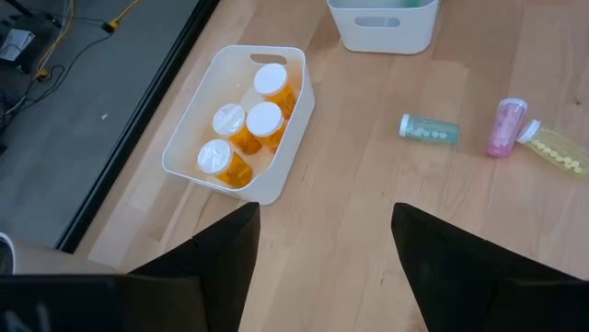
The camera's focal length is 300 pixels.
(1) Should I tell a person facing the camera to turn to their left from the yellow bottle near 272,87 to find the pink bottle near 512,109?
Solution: yes
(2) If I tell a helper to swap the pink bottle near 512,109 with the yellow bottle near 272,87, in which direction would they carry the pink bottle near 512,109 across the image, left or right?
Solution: left
